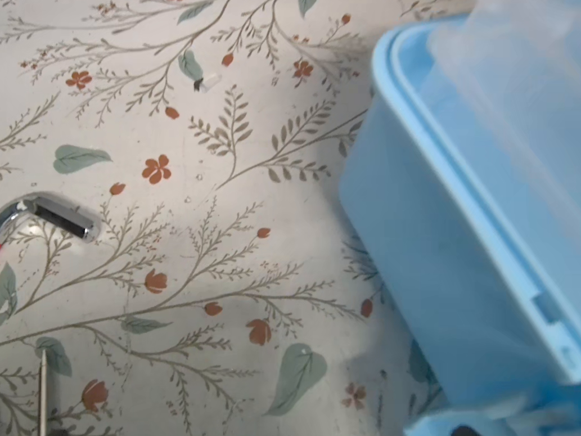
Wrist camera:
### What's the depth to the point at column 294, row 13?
26.0 cm

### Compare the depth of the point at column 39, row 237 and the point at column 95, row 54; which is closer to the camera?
the point at column 39, row 237

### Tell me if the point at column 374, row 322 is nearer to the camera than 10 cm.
no

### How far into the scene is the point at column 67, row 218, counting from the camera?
18.0 cm

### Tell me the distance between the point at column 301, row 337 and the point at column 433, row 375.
6.1 cm

